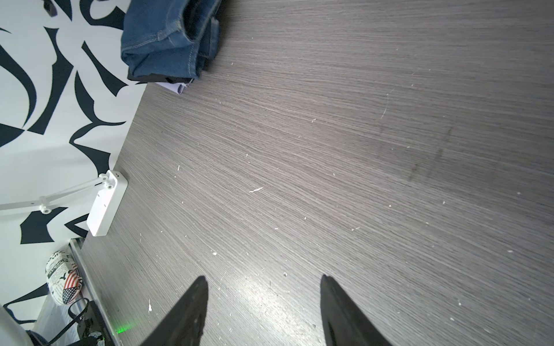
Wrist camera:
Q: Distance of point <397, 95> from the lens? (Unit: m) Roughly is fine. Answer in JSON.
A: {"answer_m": 0.23}
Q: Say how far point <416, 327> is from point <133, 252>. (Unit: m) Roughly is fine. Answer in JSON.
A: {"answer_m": 0.50}
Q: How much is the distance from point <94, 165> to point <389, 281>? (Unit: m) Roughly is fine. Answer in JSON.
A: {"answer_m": 0.71}
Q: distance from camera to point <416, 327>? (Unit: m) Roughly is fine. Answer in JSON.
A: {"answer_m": 0.18}
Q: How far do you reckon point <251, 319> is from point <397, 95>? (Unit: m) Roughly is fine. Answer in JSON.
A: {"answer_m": 0.32}
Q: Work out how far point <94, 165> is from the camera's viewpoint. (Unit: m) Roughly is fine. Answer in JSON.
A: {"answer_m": 0.54}
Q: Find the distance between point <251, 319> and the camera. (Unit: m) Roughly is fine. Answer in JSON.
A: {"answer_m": 0.26}
